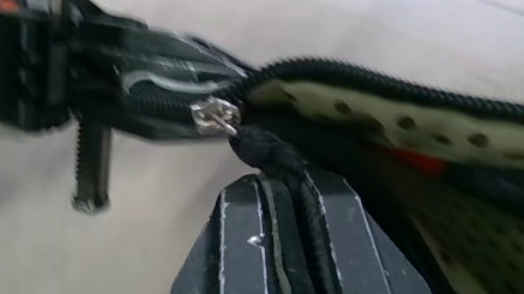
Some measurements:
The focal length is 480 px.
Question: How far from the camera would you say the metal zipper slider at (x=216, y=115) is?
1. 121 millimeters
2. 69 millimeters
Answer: 1. 121 millimeters

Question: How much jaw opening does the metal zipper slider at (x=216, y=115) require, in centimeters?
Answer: 1.3 centimeters

